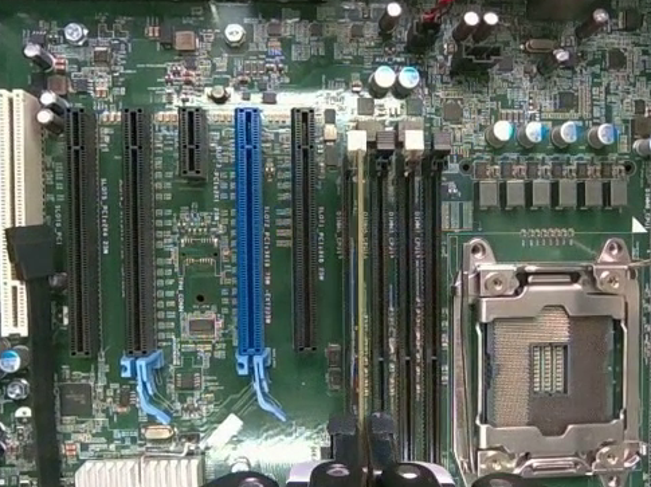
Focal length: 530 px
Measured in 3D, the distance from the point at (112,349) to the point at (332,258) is 0.090 m.
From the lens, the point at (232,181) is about 0.200 m away.
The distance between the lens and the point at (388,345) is 0.201 m.
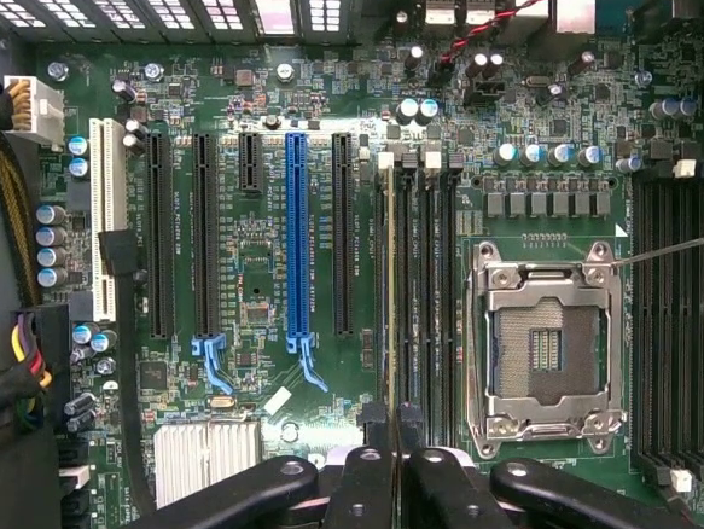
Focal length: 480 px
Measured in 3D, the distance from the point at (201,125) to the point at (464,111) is 0.121 m.
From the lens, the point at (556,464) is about 0.227 m away.
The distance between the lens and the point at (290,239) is 0.211 m.
